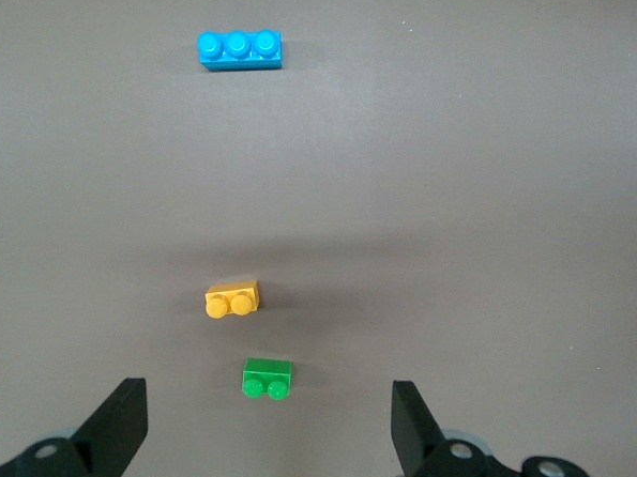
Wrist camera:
If the gripper's lateral error is its position minus the block at x=238, y=50's, with rightward positive in the camera view, is that error positive or negative? positive
In pixel coordinates where y counts downward from the top row, which of the block at x=238, y=50 or the green two-stud brick at x=264, y=377 has the larger y value? the green two-stud brick
